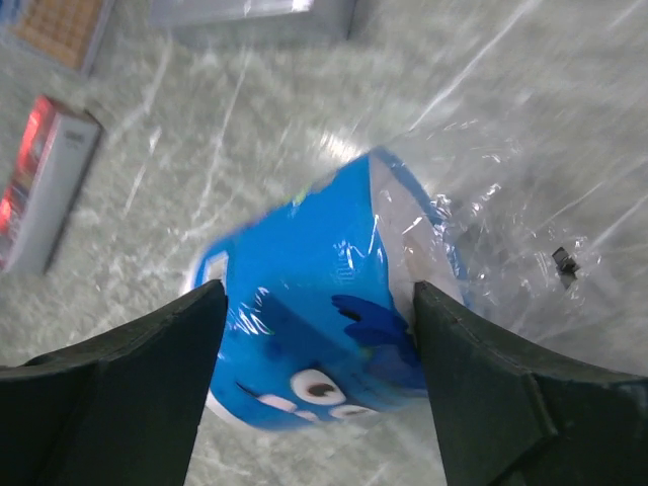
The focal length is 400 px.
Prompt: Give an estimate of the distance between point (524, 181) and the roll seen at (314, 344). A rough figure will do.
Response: It comes to 144 millimeters.

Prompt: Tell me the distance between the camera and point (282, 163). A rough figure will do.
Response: It's about 293 millimeters away.

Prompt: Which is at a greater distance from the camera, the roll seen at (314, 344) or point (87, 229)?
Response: Point (87, 229) is the more distant one.

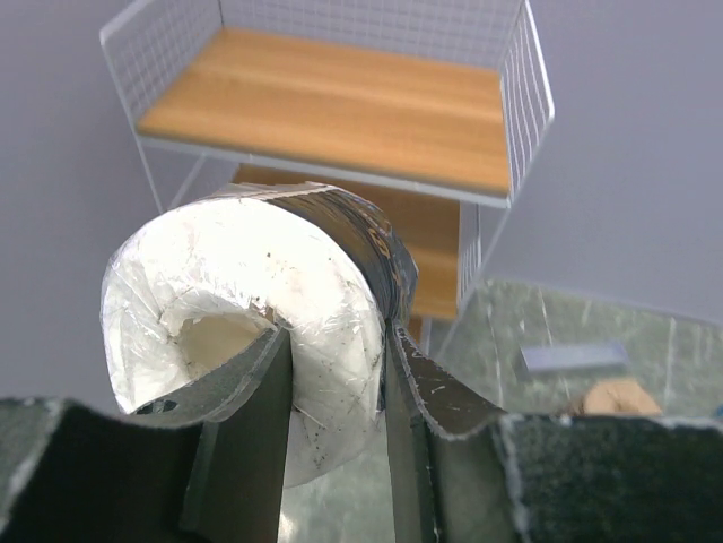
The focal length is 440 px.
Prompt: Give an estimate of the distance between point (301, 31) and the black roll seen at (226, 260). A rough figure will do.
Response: It comes to 402 millimeters.

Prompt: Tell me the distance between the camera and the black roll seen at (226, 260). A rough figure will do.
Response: It's about 131 millimeters away.

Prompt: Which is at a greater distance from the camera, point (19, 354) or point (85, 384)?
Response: Point (85, 384) is the more distant one.

